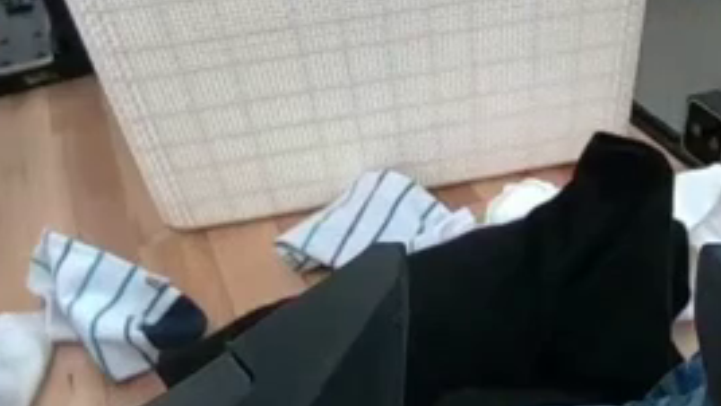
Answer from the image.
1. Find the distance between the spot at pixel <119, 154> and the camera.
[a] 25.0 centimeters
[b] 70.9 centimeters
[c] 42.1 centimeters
[b] 70.9 centimeters
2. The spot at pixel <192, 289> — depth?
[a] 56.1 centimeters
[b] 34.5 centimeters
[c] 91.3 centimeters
[a] 56.1 centimeters
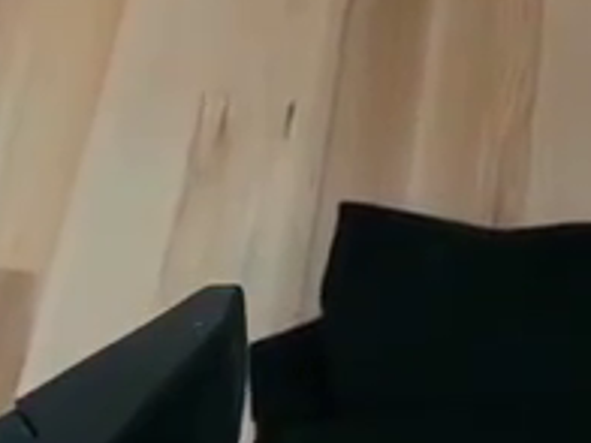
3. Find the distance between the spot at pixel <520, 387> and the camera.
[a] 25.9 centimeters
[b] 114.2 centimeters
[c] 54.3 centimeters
[a] 25.9 centimeters
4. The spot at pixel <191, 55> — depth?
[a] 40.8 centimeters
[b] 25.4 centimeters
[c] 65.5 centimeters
[a] 40.8 centimeters
